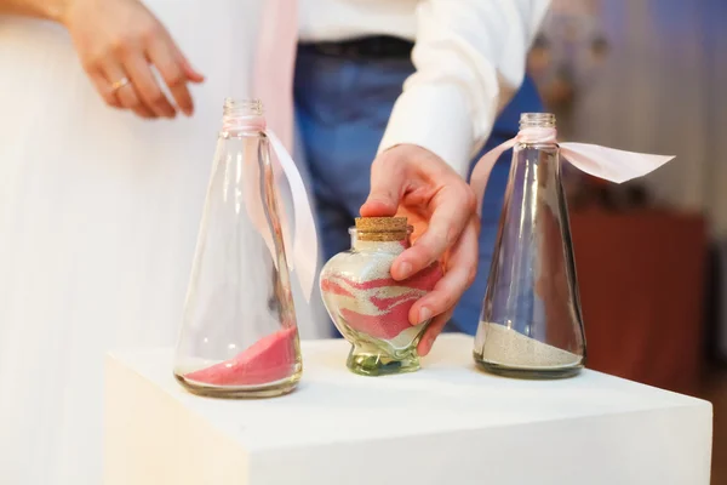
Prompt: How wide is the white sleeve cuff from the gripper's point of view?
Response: 64 mm

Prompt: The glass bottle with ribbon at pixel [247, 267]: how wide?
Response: 84 mm

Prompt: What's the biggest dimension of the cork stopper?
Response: 41 mm

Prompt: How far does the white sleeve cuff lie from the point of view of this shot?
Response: 1215 mm

